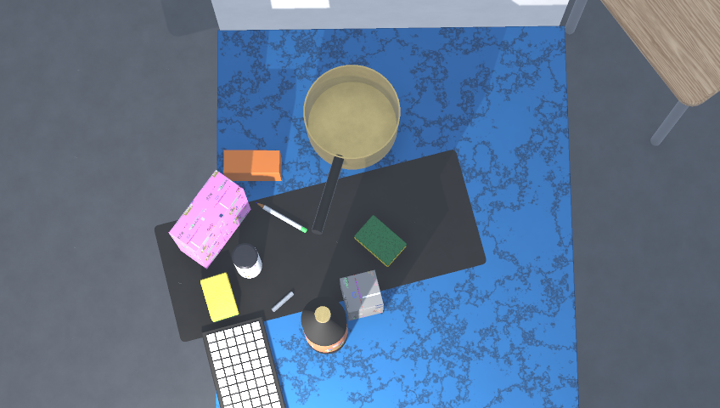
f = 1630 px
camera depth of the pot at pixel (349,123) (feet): 11.3
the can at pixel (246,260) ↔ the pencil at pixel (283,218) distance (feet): 0.6
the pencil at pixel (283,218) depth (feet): 11.2
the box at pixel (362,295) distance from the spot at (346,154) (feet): 1.1
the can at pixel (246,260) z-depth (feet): 10.7
